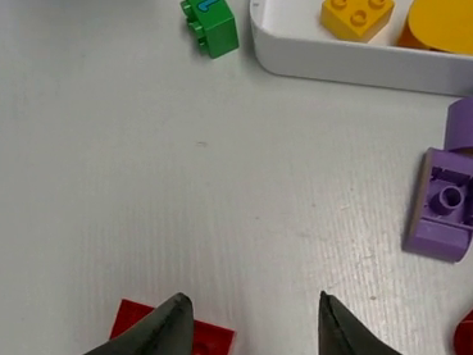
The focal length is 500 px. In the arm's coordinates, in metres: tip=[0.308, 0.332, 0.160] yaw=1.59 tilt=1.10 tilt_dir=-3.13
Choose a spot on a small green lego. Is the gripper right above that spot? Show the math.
Small green lego: pixel (212, 22)
Where the gripper would land: (260, 332)
Offset right in the image ≈ -0.030 m
Offset up in the image ≈ 0.175 m
Image right, in the arm's axes = (cos(yaw), sin(yaw)) = (cos(1.59), sin(1.59)) = (-0.019, 1.000)
Image up, in the arm's axes = (-sin(yaw), cos(yaw)) = (-1.000, -0.019)
Move = offset right * image right + offset up * image up = -0.030 * (-0.019, 1.000) + 0.175 * (-1.000, -0.019) = (-0.174, -0.033) m
Target = tip + move = (0.308, 0.332) + (-0.174, -0.033) = (0.134, 0.299) m
Length of the move = sqrt((-0.174)^2 + (-0.033)^2) = 0.177 m
Lined up (within 0.02 m)? 0.177 >= 0.02, so no
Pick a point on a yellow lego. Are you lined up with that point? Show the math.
Yellow lego: pixel (356, 12)
Where the gripper would land: (260, 332)
Offset right in the image ≈ 0.055 m
Offset up in the image ≈ 0.185 m
Image right, in the arm's axes = (cos(yaw), sin(yaw)) = (cos(1.59), sin(1.59)) = (-0.019, 1.000)
Image up, in the arm's axes = (-sin(yaw), cos(yaw)) = (-1.000, -0.019)
Move = offset right * image right + offset up * image up = 0.055 * (-0.019, 1.000) + 0.185 * (-1.000, -0.019) = (-0.186, 0.051) m
Target = tip + move = (0.308, 0.332) + (-0.186, 0.051) = (0.122, 0.383) m
Length of the move = sqrt((-0.186)^2 + 0.051^2) = 0.193 m
Lined up (within 0.02 m)? 0.193 >= 0.02, so no
